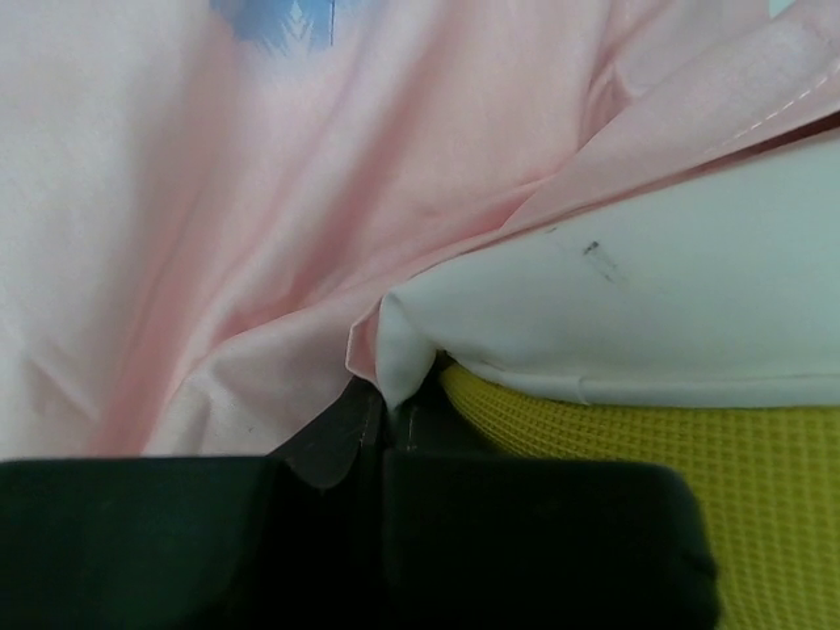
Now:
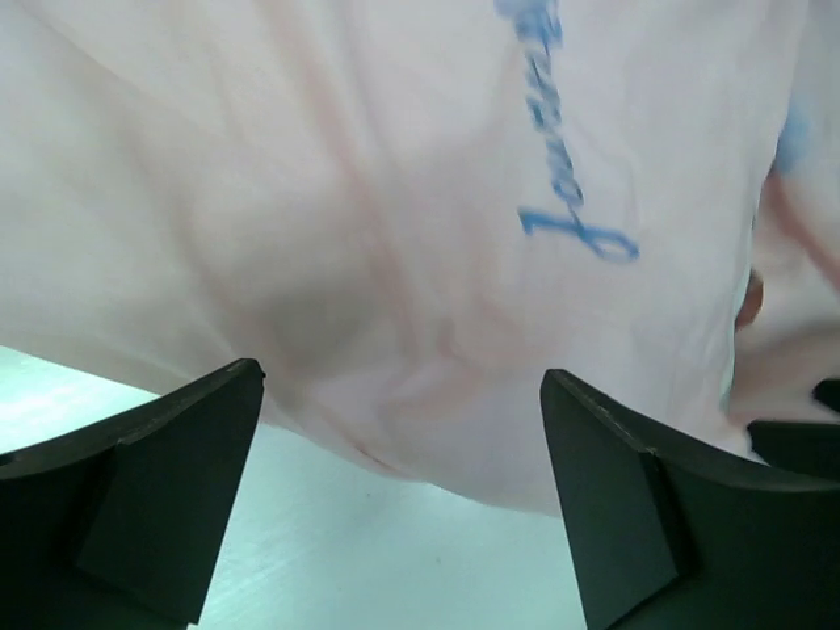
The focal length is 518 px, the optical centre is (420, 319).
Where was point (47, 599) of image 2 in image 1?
on the gripper
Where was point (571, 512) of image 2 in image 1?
on the gripper
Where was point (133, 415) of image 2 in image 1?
on the gripper
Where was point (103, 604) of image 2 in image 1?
on the gripper
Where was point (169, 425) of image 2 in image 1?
on the gripper
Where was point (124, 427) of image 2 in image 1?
on the gripper
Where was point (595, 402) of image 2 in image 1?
on the gripper
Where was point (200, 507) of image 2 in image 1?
on the gripper
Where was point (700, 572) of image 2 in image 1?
on the gripper
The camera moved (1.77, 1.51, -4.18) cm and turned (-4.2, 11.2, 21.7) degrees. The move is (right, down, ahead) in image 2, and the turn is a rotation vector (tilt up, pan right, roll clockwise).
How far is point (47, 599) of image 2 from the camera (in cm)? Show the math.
Match in image 1: it moves with the camera, so can't triangulate
Estimated depth ≈ 7.0 cm
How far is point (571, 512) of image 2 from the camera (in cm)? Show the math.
Match in image 1: it moves with the camera, so can't triangulate
Estimated depth ≈ 12.0 cm
